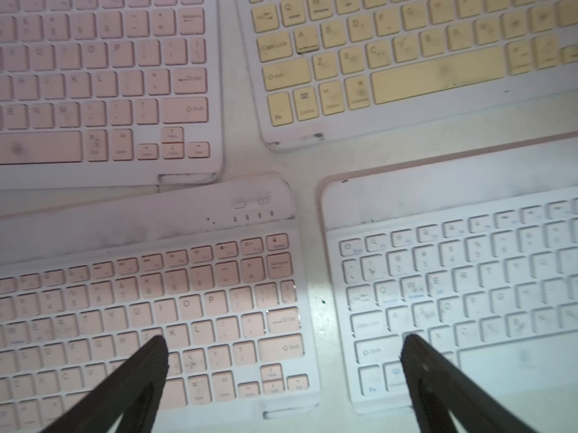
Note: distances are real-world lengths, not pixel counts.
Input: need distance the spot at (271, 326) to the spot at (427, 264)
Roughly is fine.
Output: 11 centimeters
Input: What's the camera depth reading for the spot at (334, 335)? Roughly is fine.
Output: 16 centimeters
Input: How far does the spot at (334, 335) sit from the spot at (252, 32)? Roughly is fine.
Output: 19 centimeters
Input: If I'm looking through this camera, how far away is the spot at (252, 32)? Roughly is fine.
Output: 15 centimeters
